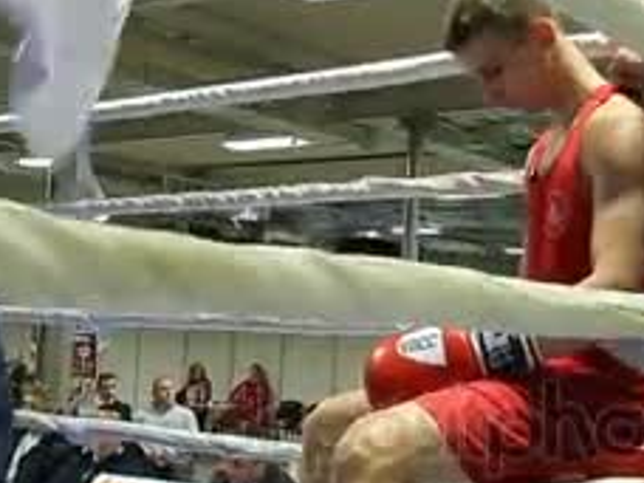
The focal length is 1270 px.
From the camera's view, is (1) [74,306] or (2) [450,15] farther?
(2) [450,15]

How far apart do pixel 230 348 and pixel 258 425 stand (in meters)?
5.84

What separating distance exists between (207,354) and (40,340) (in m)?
2.63

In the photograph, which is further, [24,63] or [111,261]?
[24,63]

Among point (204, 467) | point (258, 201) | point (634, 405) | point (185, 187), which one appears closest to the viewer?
point (634, 405)

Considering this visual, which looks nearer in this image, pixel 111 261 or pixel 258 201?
pixel 111 261

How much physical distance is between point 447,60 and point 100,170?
1074 cm

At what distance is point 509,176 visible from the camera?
6.20 ft

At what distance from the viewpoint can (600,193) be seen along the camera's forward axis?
4.72ft

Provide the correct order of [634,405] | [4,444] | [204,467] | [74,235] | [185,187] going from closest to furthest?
[74,235] → [4,444] → [634,405] → [204,467] → [185,187]

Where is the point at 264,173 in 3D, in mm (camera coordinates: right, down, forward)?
(-566, -681, 12955)

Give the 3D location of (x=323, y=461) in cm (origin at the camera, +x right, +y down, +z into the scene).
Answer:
(0, 27, 159)

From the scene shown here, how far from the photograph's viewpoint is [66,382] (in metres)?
12.6

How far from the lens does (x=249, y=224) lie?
36.1 ft

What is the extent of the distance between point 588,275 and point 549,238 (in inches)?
3.5

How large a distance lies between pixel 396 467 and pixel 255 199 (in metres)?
1.08

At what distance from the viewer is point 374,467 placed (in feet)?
4.02

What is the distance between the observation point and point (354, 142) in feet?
33.0

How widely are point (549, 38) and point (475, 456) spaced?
0.59 m

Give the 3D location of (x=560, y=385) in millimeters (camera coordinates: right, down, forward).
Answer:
(273, 165, 1437)

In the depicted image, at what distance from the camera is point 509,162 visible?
10.5m

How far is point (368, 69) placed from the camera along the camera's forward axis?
1882 millimetres

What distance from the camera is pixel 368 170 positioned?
12.3m
